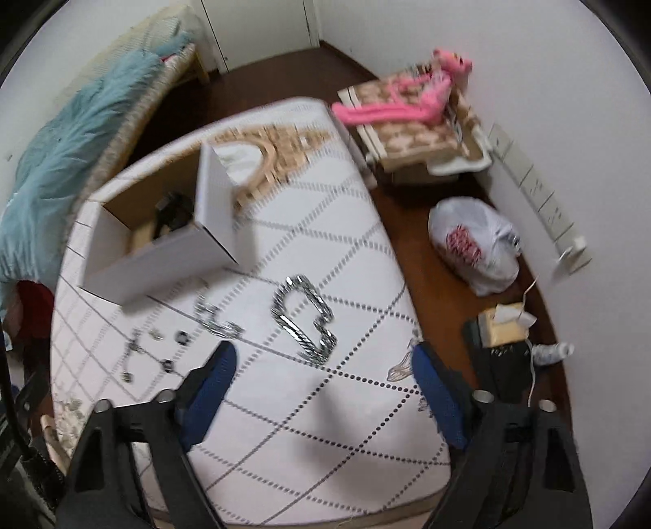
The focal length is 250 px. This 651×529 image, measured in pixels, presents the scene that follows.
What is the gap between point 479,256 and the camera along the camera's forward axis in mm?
490

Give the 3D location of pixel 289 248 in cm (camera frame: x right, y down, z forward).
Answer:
(-3.2, -2.7, 23.5)

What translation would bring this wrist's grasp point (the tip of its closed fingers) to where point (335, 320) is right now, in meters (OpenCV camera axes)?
(0.009, -0.001, 0.074)

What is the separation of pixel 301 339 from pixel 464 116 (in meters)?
0.774

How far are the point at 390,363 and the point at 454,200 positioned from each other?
62.4 centimetres

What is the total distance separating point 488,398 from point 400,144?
2.218ft

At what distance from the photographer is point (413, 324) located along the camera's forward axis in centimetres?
19.6

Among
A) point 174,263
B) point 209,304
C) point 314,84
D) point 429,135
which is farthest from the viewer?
point 314,84

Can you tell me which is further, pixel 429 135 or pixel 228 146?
pixel 429 135

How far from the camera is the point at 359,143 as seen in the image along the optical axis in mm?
673

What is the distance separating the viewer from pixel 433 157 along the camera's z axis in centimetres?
56.2

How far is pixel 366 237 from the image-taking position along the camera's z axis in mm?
229

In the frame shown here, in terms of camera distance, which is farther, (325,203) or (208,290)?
(325,203)

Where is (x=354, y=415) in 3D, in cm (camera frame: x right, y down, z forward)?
(2.4, 10.7, 17.2)

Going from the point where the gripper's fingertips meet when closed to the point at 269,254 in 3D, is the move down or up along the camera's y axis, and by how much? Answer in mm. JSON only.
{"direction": "up", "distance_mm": 58}

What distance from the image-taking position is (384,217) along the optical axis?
0.753 meters

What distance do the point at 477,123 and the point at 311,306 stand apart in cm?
74.3

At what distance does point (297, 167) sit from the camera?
0.277m

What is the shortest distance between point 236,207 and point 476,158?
648 mm

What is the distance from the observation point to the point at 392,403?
0.172m

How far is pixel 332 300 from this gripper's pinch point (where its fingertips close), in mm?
83

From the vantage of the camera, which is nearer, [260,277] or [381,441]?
[381,441]

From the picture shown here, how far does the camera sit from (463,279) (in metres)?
0.644

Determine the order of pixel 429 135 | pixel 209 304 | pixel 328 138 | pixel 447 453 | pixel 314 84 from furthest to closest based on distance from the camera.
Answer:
1. pixel 314 84
2. pixel 429 135
3. pixel 328 138
4. pixel 209 304
5. pixel 447 453

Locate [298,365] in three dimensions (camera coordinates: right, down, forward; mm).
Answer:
(-20, 71, 193)

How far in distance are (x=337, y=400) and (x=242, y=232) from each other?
186 mm

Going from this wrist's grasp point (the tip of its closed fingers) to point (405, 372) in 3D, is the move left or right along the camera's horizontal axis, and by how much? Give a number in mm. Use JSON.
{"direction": "right", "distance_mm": 63}
